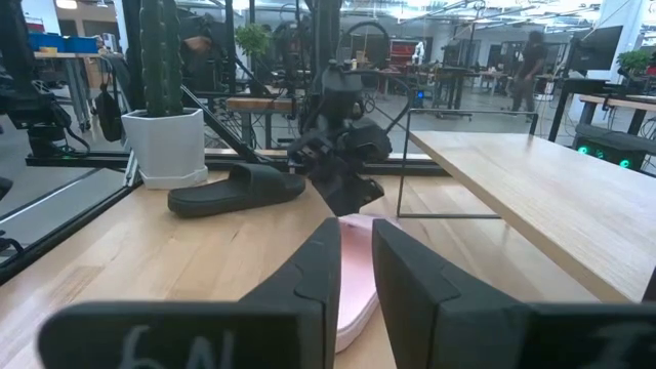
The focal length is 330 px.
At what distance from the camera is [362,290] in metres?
0.36

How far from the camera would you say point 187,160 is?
652mm

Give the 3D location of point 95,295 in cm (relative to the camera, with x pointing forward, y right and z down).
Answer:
(35.9, -25.2, 12.2)

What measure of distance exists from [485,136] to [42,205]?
715 millimetres

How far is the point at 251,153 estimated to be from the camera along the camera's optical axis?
756 mm

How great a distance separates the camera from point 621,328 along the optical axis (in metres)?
0.04

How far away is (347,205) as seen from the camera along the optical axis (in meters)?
0.48

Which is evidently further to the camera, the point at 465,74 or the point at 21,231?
the point at 465,74

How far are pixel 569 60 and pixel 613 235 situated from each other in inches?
174.34

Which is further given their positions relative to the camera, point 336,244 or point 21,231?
point 21,231

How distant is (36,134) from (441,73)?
3966mm

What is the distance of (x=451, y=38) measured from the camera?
385.2cm

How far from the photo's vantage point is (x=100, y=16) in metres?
3.87

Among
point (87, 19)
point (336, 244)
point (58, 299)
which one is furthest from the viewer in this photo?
point (87, 19)

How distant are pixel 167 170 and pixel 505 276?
591 millimetres

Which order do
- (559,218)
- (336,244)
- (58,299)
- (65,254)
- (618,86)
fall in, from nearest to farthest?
(336,244) → (559,218) → (58,299) → (65,254) → (618,86)

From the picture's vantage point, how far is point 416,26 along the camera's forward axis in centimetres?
381.3

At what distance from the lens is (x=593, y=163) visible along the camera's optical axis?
0.37 m

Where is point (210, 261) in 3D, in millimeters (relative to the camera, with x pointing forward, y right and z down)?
(426, -150, 101)

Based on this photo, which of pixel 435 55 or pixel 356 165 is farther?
pixel 435 55

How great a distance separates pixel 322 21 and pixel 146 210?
0.43 meters

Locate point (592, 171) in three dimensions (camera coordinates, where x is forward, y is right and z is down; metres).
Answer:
(0.337, 0.270, -0.011)

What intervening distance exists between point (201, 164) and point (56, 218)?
0.839 ft
